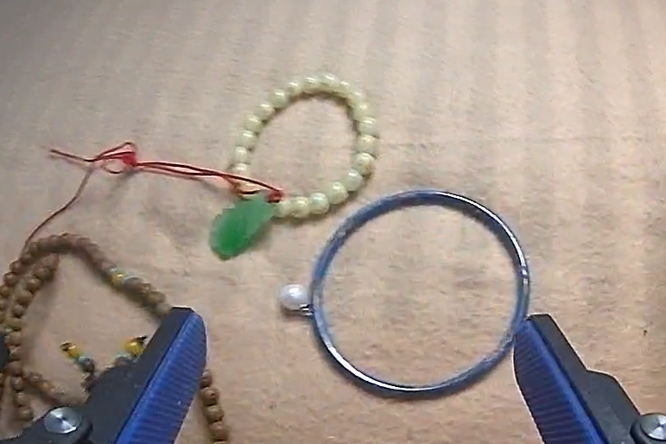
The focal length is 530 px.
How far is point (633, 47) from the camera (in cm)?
19.5
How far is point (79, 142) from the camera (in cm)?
24.1
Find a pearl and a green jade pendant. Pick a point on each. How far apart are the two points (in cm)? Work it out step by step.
Pearl: at (294, 297), depth ≈ 17.7 cm
Green jade pendant: at (237, 227), depth ≈ 19.6 cm
Difference across the image ≈ 3.2 cm
Depth difference = 19.6 - 17.7 = 1.9 cm
Total distance = √(difference across the image² + depth difference²) = √(3.2² + 1.9²) = 3.7 cm
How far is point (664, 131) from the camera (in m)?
0.174
